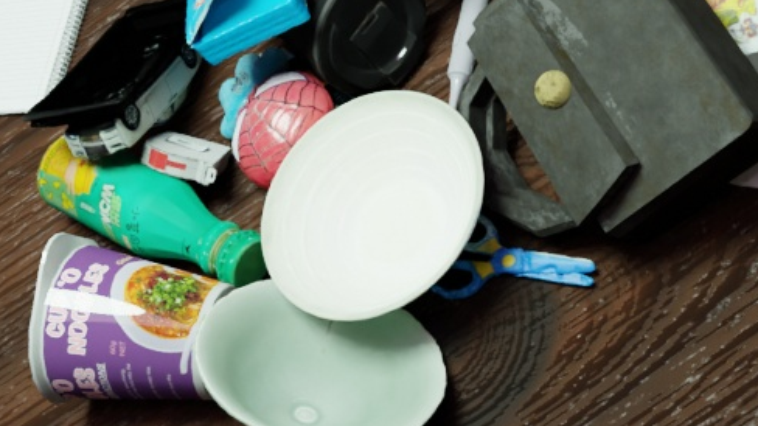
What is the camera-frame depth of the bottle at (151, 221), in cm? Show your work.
Edges: (38, 171), (265, 266)
Real size parallel to the image plane ≈ 19.0 cm
Size in the image = √((265 - 38)² + (266 - 171)²) = 246 px
Focal length ≈ 1430 px
Distance from the camera = focal length · real size / size in the image = 1430 · 19.0 / 246 = 110.4 cm
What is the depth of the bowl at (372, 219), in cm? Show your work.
Edges: (372, 92), (372, 318)
Real size parallel to the image plane ≈ 16.1 cm
Size in the image = 318 - 92 = 226 px
Distance from the camera = focal length · real size / size in the image = 1430 · 16.1 / 226 = 101.9 cm
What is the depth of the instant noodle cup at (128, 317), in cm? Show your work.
Edges: (34, 288), (229, 288)
Real size parallel to the image plane ≈ 14.0 cm
Size in the image = 229 - 34 = 195 px
Distance from the camera = focal length · real size / size in the image = 1430 · 14.0 / 195 = 102.7 cm
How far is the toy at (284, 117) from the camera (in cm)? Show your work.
Edges: (314, 74), (238, 167)
Real size parallel to the image plane ≈ 9.3 cm
Size in the image = √((314 - 238)² + (167 - 74)²) = 120 px
Distance from the camera = focal length · real size / size in the image = 1430 · 9.3 / 120 = 110.8 cm
